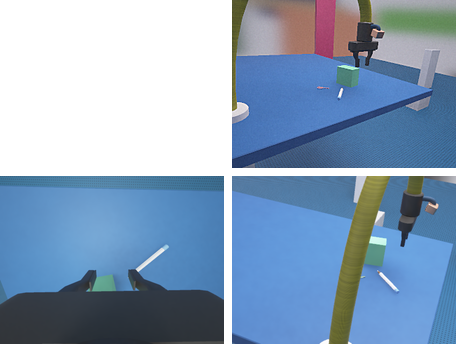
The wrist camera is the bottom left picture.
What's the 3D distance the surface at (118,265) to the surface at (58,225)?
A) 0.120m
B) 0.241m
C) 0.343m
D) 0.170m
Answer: D
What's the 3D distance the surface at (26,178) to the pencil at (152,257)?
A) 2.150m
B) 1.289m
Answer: B
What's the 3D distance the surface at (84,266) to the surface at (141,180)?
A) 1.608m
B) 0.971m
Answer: B
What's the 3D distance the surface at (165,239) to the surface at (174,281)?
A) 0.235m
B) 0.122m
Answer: B
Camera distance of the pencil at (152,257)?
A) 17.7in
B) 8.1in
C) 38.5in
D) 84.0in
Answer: B
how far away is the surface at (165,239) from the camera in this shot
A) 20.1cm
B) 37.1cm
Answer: A
